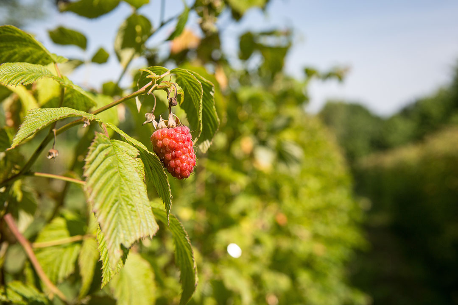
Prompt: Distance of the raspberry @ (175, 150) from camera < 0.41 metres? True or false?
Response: True

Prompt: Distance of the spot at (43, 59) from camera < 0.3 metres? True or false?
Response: True

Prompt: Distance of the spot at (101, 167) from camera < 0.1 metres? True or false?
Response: False

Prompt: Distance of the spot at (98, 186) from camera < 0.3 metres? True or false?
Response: True

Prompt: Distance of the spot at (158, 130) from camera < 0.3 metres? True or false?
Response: True

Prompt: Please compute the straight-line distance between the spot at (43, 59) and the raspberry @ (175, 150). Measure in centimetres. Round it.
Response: 9

